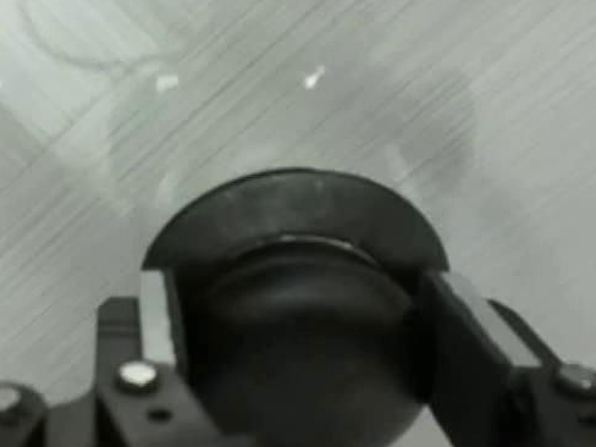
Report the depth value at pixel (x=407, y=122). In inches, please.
About 10.3 inches
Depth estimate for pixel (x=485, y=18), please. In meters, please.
About 0.252 meters
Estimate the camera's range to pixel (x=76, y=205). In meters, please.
About 0.268 meters
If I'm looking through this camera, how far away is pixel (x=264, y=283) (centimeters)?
About 15.3 centimeters
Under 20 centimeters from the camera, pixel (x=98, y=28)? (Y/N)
N
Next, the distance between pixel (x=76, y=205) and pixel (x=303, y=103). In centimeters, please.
About 7.5 centimeters
